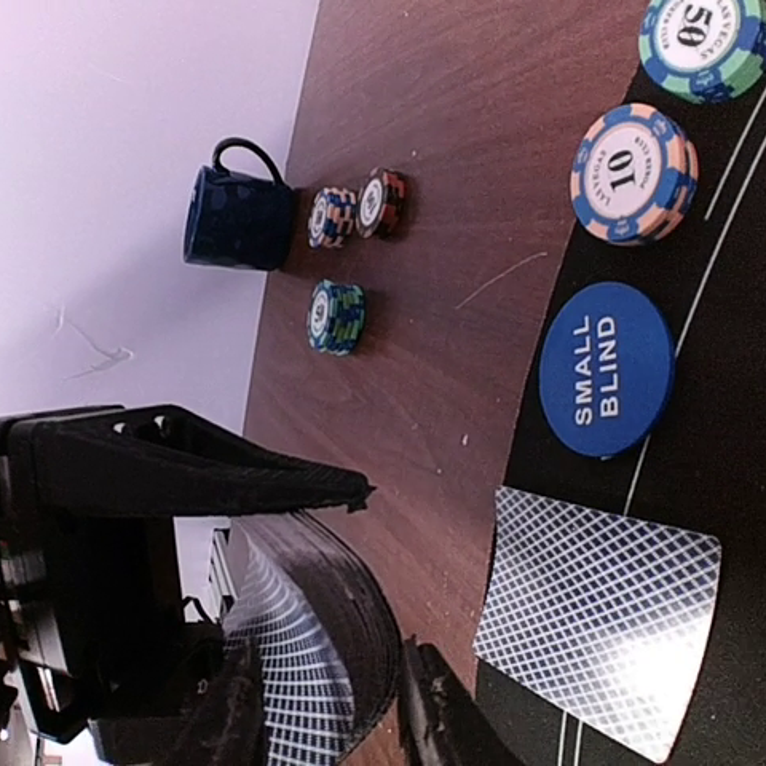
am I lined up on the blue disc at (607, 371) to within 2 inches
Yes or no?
No.
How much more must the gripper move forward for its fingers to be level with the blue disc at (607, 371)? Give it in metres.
Around 0.061 metres.
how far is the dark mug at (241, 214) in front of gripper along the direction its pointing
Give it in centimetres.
Around 39.2 centimetres.
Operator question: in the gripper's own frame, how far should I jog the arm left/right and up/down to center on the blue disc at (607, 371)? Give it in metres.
0.074 metres to the right; 0.035 metres up.
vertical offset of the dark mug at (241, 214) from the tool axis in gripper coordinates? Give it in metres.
0.038 metres up.
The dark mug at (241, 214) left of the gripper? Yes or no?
Yes.
